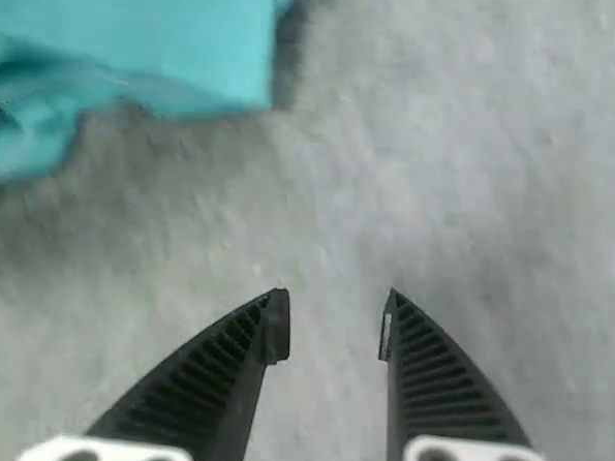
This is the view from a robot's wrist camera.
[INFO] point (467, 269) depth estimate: 23.1 cm.
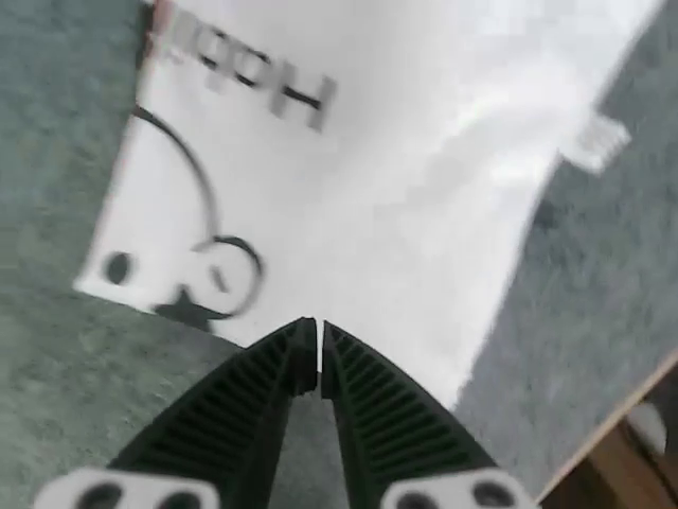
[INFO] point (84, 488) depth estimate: 7.0 cm.
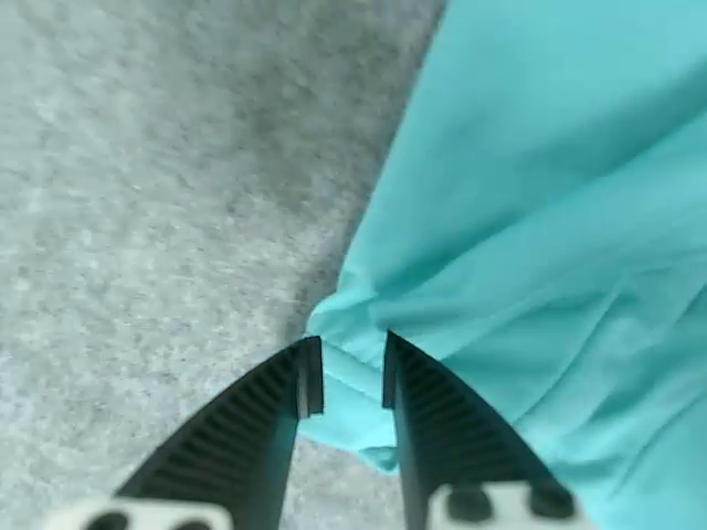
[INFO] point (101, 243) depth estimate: 17.8 cm.
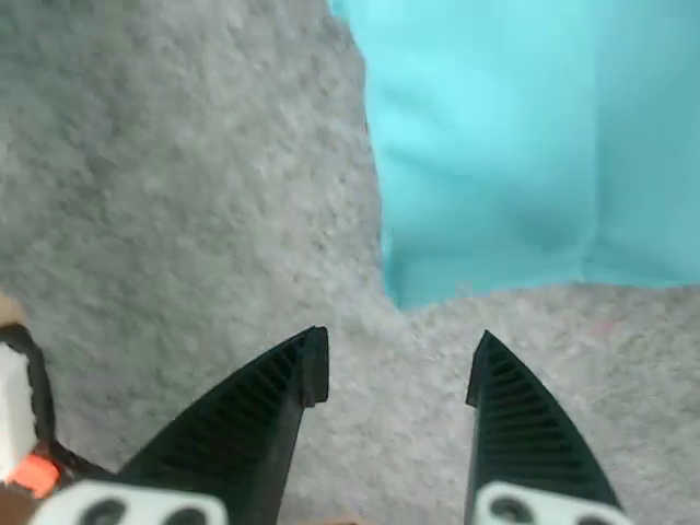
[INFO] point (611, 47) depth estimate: 12.6 cm.
